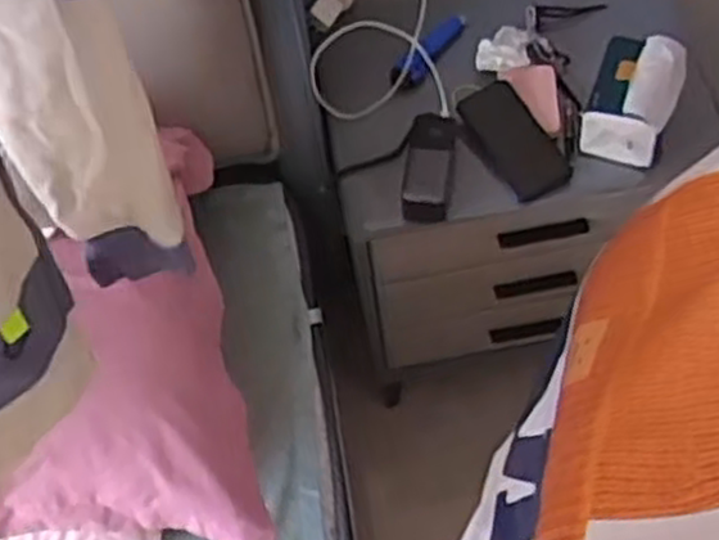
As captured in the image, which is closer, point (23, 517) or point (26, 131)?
point (26, 131)

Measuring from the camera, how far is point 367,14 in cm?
134.1

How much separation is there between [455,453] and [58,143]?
3.874 feet

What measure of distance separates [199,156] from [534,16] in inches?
20.19

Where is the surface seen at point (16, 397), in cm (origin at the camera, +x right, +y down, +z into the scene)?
(-22.3, 8.3, 60.2)

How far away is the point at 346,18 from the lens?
1.331 meters

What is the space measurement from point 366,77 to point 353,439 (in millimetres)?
668

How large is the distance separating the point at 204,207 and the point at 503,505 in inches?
34.48

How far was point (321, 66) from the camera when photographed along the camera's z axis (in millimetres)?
1174

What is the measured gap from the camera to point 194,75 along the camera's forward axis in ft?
3.692

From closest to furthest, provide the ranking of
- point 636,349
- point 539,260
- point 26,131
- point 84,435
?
point 636,349
point 26,131
point 84,435
point 539,260

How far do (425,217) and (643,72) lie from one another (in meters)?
0.311

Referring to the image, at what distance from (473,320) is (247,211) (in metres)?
0.391

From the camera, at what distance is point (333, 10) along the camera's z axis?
1316 millimetres

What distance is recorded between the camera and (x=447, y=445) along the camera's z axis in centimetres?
163.9

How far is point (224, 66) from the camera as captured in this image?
114.1cm

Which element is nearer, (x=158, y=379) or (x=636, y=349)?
(x=636, y=349)

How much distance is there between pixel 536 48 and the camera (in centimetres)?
124.8

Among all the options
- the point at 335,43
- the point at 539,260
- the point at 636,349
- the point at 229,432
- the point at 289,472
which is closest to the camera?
the point at 636,349

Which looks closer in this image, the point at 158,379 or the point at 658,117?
the point at 158,379

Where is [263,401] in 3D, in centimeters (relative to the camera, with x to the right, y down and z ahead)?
(-11.1, 15.3, 107.7)

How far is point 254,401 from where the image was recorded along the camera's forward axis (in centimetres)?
107.2

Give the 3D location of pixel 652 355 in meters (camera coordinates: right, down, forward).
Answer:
(0.088, 0.026, 0.277)
